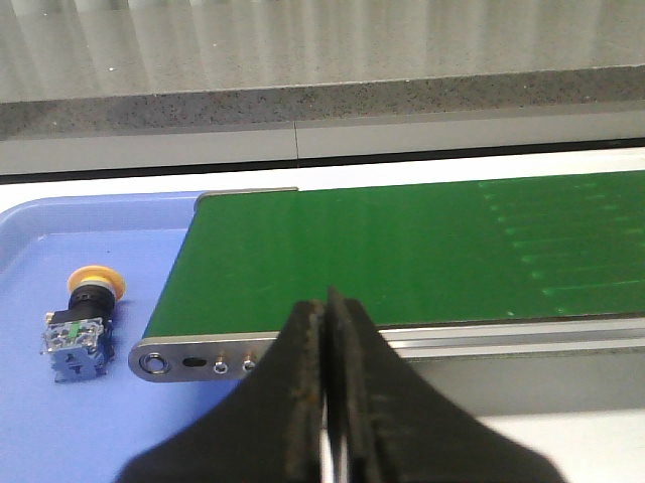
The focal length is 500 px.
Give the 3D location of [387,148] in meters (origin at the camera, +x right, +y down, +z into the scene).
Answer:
(0.074, -0.084, 0.572)

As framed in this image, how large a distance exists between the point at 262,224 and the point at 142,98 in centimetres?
26.9

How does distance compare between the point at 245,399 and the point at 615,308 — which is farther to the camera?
the point at 615,308

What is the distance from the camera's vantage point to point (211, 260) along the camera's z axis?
316mm

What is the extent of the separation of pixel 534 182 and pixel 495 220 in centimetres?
6.3

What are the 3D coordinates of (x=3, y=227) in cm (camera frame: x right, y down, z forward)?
(-27.7, 0.6, 43.5)

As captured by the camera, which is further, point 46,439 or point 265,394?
point 46,439

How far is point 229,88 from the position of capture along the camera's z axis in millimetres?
527

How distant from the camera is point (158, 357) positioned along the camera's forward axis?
0.259m

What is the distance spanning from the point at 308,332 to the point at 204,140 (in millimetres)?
499

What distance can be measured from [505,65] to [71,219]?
0.467 m

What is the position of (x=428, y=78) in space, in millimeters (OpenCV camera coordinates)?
(110, -149, 519)

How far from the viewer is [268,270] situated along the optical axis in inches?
11.94

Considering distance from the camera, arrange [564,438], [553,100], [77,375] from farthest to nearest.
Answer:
[553,100] → [77,375] → [564,438]

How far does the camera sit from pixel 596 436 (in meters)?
0.284

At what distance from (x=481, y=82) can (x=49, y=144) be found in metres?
0.476

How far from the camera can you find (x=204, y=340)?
0.256 meters

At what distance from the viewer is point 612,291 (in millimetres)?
269

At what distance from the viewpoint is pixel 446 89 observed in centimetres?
52.5

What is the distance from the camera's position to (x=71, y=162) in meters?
0.576

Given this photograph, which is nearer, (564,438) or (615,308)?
(615,308)

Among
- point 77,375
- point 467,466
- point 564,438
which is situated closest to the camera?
point 467,466

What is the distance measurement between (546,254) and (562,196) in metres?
0.072
